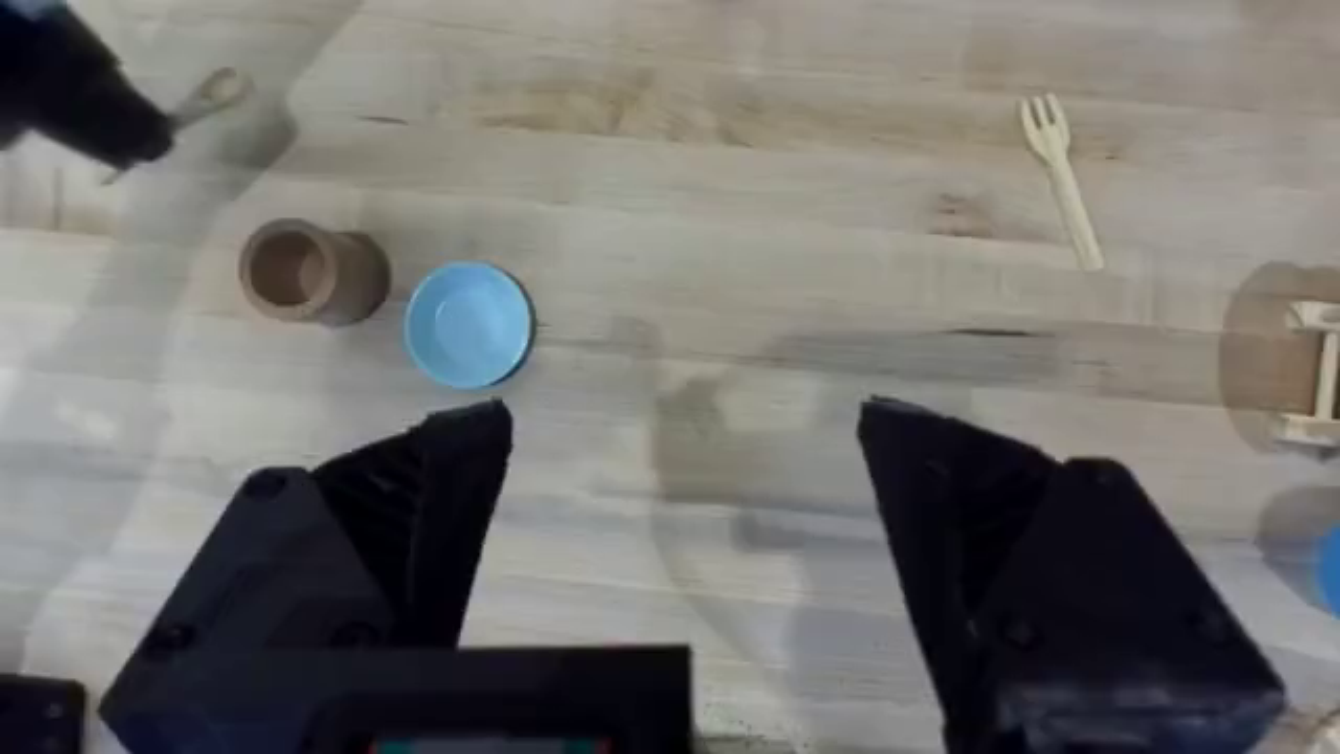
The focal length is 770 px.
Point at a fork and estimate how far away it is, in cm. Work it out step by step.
Position in the image: (1039, 107)
Endpoints: (1036, 97), (1093, 268)
Size in the image = sqrt((1093 - 1036)^2 + (268 - 97)^2) = 180 px
True size ≈ 11.2 cm
Distance from the camera = focal length * true size / size in the image = 770 * 11.2 / 180 = 47.9 cm
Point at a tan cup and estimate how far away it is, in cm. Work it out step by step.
Position in the image: (315, 273)
Endpoints: (308, 318), (320, 227)
Size in the image = sqrt((320 - 308)^2 + (318 - 227)^2) = 92 px
True size ≈ 5.2 cm
Distance from the camera = focal length * true size / size in the image = 770 * 5.2 / 92 = 43.5 cm
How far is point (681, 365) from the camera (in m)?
0.481
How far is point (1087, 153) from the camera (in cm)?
47.5
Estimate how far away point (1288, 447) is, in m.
0.468
